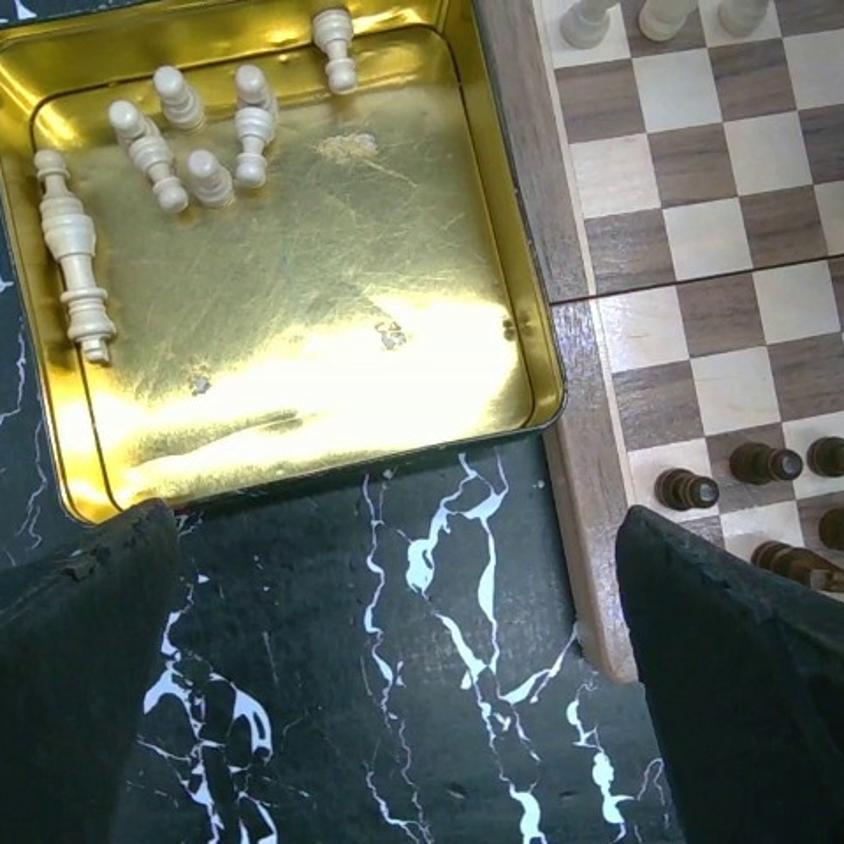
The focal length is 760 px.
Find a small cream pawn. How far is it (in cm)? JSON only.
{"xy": [180, 97], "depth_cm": 27.7}
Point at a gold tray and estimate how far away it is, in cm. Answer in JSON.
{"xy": [334, 341], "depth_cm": 29.8}
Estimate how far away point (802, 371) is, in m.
0.287
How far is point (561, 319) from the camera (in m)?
0.282
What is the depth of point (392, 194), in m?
0.301
